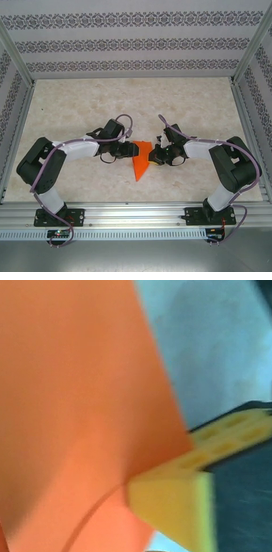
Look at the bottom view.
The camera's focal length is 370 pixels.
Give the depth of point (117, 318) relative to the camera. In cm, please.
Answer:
Its depth is about 13.0 centimetres.
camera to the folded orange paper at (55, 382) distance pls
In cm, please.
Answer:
It's 12.5 centimetres away.
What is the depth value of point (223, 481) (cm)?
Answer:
Around 12.0 centimetres.
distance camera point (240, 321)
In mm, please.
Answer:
About 230 millimetres from the camera.
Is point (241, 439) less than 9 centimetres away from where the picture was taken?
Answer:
no
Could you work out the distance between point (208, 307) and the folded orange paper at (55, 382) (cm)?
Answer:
Somewhere around 10.9 centimetres.
